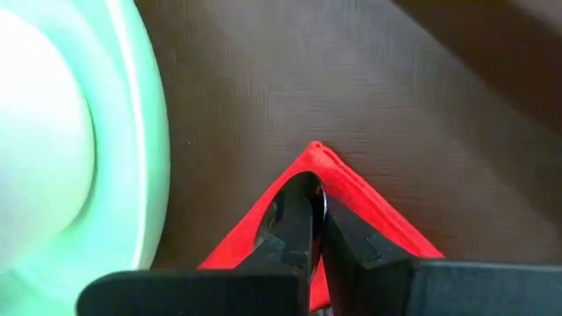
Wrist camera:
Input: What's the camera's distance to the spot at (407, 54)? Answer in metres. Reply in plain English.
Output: The z-distance from the camera to the spot at (407, 54) is 0.093 m.
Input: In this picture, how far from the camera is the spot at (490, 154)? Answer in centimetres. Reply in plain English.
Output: The distance between the lens and the spot at (490, 154) is 8.9 cm.
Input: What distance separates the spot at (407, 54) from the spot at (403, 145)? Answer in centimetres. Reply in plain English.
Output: The straight-line distance between the spot at (407, 54) and the spot at (403, 145) is 3.0 cm.
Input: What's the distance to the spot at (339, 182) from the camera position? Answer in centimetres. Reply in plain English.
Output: From the lens, the spot at (339, 182) is about 10.7 cm away.
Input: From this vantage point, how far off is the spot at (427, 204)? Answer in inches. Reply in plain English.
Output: Measured from the camera, the spot at (427, 204) is 3.9 in away.
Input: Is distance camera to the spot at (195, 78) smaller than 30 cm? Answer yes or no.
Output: Yes
